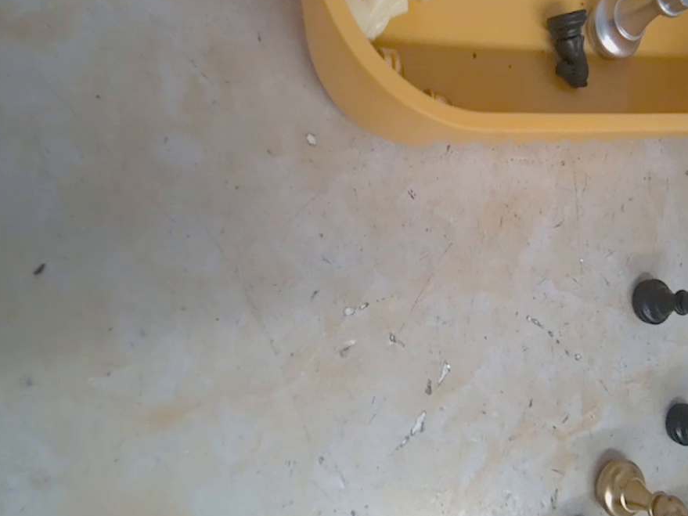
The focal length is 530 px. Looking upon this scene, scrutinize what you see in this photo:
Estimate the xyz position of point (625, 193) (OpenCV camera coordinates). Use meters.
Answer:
(0.140, -0.030, 0.246)

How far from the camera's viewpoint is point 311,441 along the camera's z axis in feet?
0.66

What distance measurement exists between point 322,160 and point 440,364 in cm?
9.1

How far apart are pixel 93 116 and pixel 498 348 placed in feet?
0.58

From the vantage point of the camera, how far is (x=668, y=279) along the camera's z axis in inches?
9.93

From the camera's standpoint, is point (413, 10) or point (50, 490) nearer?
point (50, 490)

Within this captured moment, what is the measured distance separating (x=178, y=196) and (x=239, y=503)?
10.3 centimetres

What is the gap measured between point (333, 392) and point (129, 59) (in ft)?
0.43

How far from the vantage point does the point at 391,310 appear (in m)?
0.21

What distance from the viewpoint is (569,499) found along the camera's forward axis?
232mm

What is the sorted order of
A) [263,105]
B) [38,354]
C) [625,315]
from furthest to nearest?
[625,315] → [263,105] → [38,354]

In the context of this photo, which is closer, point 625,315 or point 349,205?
point 349,205

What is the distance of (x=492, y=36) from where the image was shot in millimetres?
224

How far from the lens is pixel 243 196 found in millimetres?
196

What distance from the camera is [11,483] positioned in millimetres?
175

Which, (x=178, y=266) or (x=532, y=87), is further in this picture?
(x=532, y=87)

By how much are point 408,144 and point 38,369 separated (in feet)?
0.47

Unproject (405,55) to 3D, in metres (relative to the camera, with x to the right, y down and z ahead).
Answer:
(0.026, -0.078, 0.212)

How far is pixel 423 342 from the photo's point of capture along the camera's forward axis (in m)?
0.21

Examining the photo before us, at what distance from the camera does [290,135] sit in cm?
20.1

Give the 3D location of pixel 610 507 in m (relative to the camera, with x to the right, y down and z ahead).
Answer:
(0.121, 0.105, 0.229)

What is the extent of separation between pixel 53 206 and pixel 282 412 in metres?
0.10

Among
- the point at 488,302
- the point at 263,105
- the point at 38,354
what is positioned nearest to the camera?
the point at 38,354
